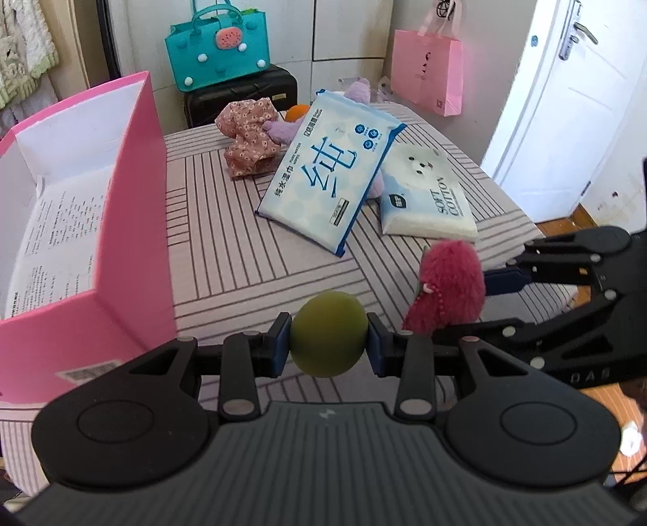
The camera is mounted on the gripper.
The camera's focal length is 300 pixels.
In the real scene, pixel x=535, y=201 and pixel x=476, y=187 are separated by 1090 mm, point to point.
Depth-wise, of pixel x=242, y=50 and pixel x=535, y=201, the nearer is pixel x=242, y=50.
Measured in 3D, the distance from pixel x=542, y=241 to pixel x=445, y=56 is 819 mm.
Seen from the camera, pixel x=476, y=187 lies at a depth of 323 mm.
